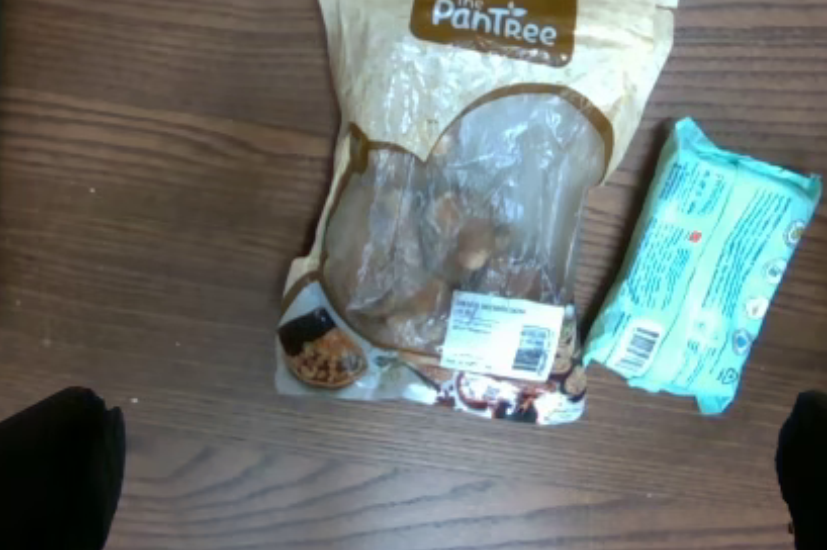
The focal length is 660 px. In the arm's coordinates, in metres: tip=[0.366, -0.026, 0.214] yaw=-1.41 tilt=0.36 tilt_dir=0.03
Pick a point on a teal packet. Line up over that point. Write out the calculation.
Teal packet: at (730, 205)
Going straight down, the gripper lands at: (406, 227)
Error right in the picture ≈ 0.144 m
Error up in the picture ≈ 0.010 m
Picture right, in the arm's axes = (cos(yaw), sin(yaw)) = (cos(-1.41), sin(-1.41)) = (0.160, -0.987)
Picture up, in the arm's axes = (-sin(yaw), cos(yaw)) = (0.987, 0.160)
Move = error right × picture right + error up × picture up = 0.144 × (0.160, -0.987) + 0.010 × (0.987, 0.160) = (0.033, -0.141) m
Target = tip + move = (0.366, -0.026) + (0.033, -0.141) = (0.399, -0.167) m
Length of the move = √(0.033² + (-0.141)²) = 0.145 m
Lined up to begin with (within 0.02 m)? 0.145 ≥ 0.02, so no
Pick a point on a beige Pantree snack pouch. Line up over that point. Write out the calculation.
Beige Pantree snack pouch: at (500, 29)
Going straight down, the gripper lands at: (406, 227)
Error right in the picture ≈ 0.039 m
Error up in the picture ≈ 0.085 m
Picture right, in the arm's axes = (cos(yaw), sin(yaw)) = (cos(-1.41), sin(-1.41)) = (0.160, -0.987)
Picture up, in the arm's axes = (-sin(yaw), cos(yaw)) = (0.987, 0.160)
Move = error right × picture right + error up × picture up = 0.039 × (0.160, -0.987) + 0.085 × (0.987, 0.160) = (0.090, -0.025) m
Target = tip + move = (0.366, -0.026) + (0.090, -0.025) = (0.456, -0.051) m
Length of the move = √(0.090² + (-0.025)²) = 0.093 m
Lined up to begin with (within 0.02 m)? 0.093 ≥ 0.02, so no
